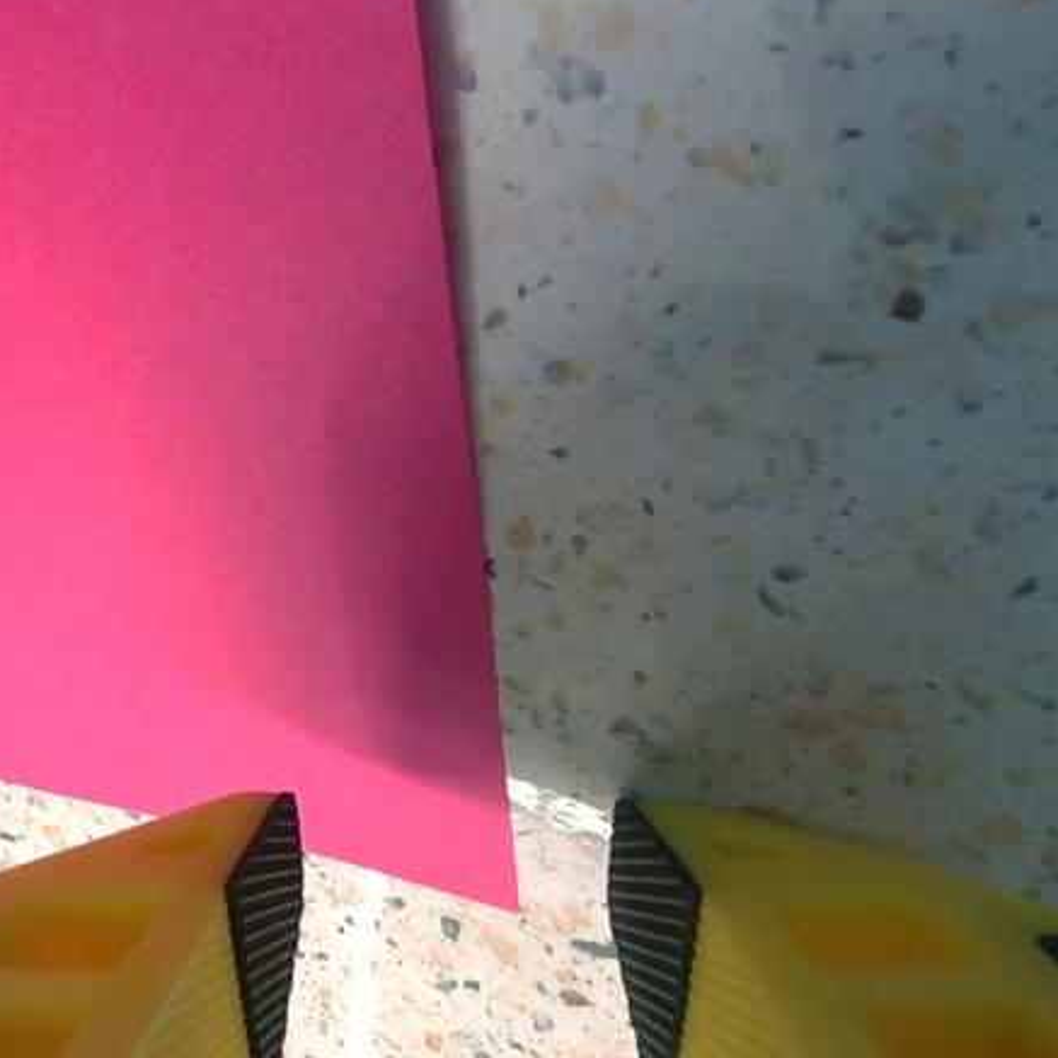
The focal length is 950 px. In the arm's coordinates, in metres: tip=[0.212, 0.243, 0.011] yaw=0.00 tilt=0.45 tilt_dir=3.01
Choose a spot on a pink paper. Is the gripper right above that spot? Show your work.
Pink paper: at (78, 161)
Going straight down, the gripper lands at: (482, 801)
Error right in the image ≈ -0.039 m
Error up in the image ≈ 0.062 m
Image right, in the arm's axes = (cos(yaw), sin(yaw)) = (cos(0.00), sin(0.00)) = (1.000, 0.000)
Image up, in the arm's axes = (-sin(yaw), cos(yaw)) = (0.000, 1.000)
Move = error right × image right + error up × image up = -0.039 × (1.000, 0.000) + 0.062 × (0.000, 1.000) = (-0.039, 0.062) m
New position = tip + move = (0.212, 0.243) + (-0.039, 0.062) = (0.173, 0.305) m
Length of the move = √((-0.039)² + 0.062²) = 0.073 m
Lined up (within 0.02 m)? 0.073 ≥ 0.02, so no
